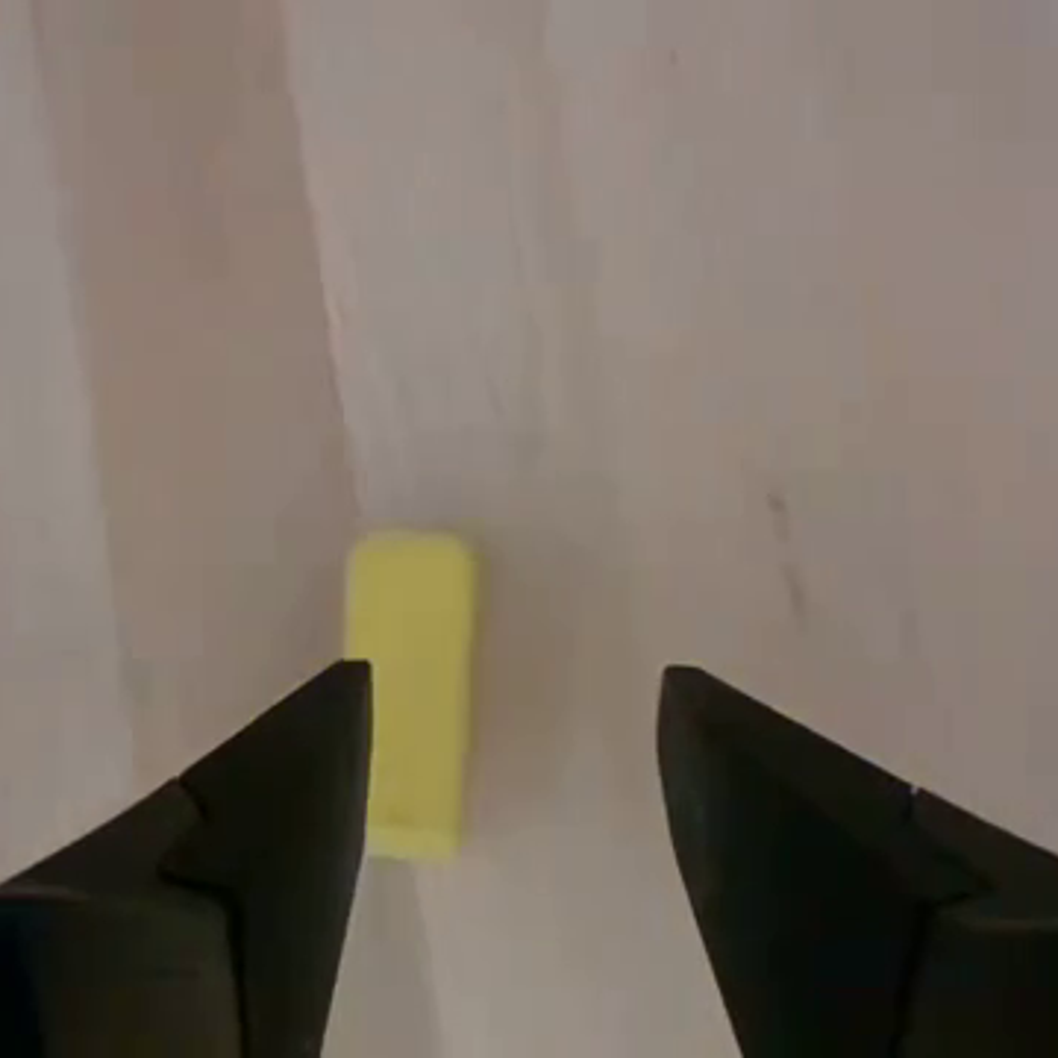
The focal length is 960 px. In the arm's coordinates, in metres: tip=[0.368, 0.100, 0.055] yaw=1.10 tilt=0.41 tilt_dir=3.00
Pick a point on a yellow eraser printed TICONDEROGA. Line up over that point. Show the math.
Yellow eraser printed TICONDEROGA: pixel (409, 568)
Spot straight below the gripper: (529, 659)
Gap right in the image ≈ -0.019 m
Gap up in the image ≈ 0.016 m
Image right, in the arm's axes = (cos(yaw), sin(yaw)) = (cos(1.10), sin(1.10)) = (0.454, 0.891)
Image up, in the arm's axes = (-sin(yaw), cos(yaw)) = (-0.891, 0.454)
Move = gap right × image right + gap up × image up = -0.019 × (0.454, 0.891) + 0.016 × (-0.891, 0.454) = (-0.023, -0.010) m
Target = tip + move = (0.368, 0.100) + (-0.023, -0.010) = (0.345, 0.090) m
Distance to move = √((-0.023)² + (-0.010)²) = 0.025 m
Lined up to begin with (within 0.02 m)? 0.025 ≥ 0.02, so no
